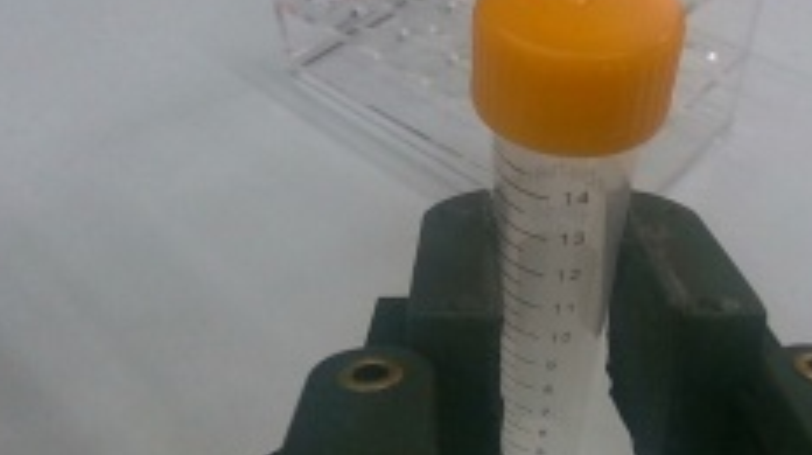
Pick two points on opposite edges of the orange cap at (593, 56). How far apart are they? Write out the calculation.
Actual span ≈ 1.8 cm
Edge pixels: (474, 56), (677, 56)
Span in pixels = 677 − 474 = 203 px
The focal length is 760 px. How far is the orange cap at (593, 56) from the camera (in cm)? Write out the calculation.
Distance = focal length × actual span / span in pixels = 760 × 1.8 / 203 = 6.7 cm
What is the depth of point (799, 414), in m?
0.066
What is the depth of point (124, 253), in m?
0.241
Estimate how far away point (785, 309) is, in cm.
22.1
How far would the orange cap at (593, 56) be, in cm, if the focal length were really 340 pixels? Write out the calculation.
Distance = focal length × actual span / span in pixels = 340 × 1.8 / 203 = 3.0 cm
